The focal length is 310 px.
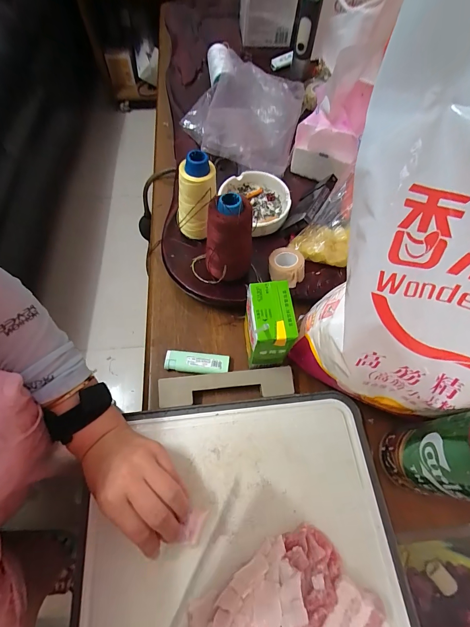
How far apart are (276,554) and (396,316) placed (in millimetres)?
241

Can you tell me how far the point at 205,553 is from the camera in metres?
0.290

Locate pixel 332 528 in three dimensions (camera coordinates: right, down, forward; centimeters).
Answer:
(9.4, 20.8, 29.9)

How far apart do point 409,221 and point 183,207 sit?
0.271m

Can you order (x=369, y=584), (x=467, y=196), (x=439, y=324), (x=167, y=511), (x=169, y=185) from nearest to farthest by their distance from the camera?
1. (x=467, y=196)
2. (x=439, y=324)
3. (x=167, y=511)
4. (x=369, y=584)
5. (x=169, y=185)

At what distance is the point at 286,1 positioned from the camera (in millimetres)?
522

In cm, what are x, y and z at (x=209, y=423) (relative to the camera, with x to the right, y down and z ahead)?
(-2.8, 12.3, 34.5)

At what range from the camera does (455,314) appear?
21.1 cm

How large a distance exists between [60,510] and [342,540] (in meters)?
0.527

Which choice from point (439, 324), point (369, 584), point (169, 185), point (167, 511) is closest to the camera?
point (439, 324)

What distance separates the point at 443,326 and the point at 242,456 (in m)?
0.230

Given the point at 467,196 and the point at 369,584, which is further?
the point at 369,584

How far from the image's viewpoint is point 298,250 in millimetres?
403

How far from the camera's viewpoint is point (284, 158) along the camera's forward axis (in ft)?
1.619

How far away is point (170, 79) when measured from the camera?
532mm

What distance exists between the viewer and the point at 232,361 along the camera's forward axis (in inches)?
15.44

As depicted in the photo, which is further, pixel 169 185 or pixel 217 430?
pixel 169 185

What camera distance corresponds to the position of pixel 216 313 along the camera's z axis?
0.422m

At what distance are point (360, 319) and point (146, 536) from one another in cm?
24.2

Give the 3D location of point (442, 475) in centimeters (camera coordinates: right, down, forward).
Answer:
(16.8, 13.1, 24.9)

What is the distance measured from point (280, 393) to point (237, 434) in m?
0.068

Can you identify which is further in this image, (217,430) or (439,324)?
(217,430)

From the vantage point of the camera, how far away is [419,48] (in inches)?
5.98
